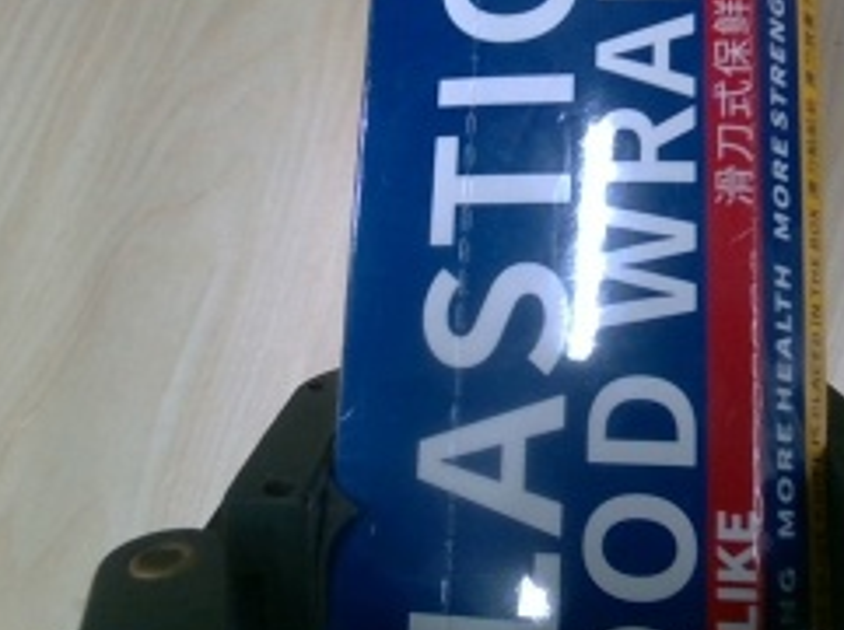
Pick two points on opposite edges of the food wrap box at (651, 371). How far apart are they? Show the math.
Real size ~ 5.1 cm
Endpoints: (344, 371), (821, 371)
Size in pixels = 821 - 344 = 477 px
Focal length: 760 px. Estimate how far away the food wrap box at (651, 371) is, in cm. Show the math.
Depth = focal length * real size / size in pixels = 760 * 5.1 / 477 = 8.1 cm
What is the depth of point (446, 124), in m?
0.087
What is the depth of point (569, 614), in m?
0.076
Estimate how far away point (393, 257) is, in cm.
8.5
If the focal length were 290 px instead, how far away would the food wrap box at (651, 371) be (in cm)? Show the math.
Depth = focal length * real size / size in pixels = 290 * 5.1 / 477 = 3.1 cm
